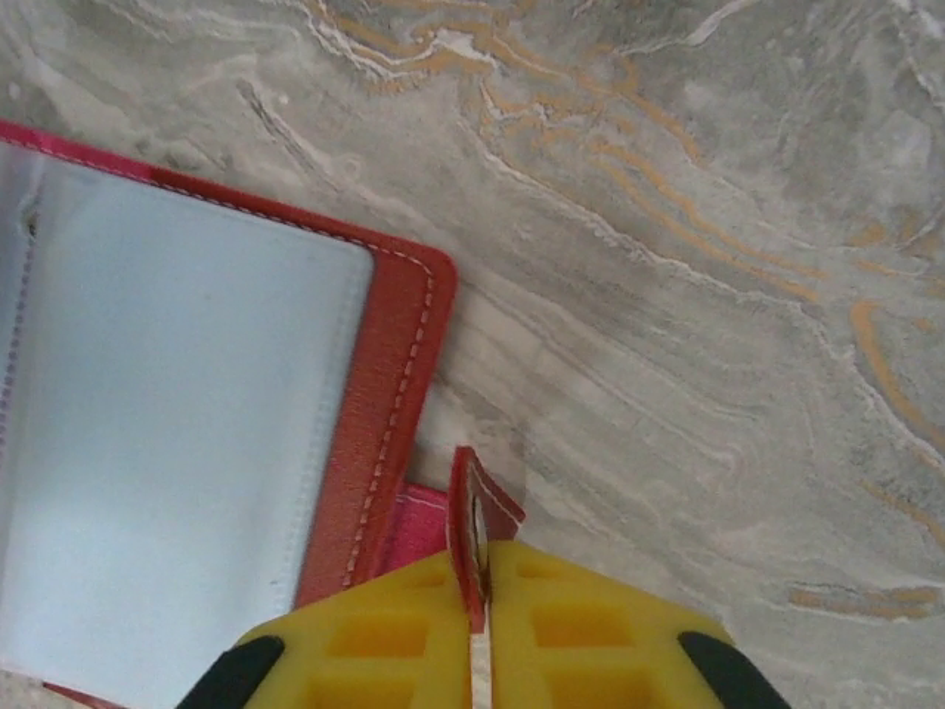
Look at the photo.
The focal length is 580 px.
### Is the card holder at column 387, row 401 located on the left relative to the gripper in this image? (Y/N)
Y

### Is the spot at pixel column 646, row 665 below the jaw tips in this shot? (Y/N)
Y

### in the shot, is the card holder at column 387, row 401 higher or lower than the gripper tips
higher

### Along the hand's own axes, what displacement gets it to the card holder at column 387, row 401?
left by 1.6 cm, up by 2.1 cm and forward by 1.9 cm

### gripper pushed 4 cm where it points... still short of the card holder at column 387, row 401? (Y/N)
N

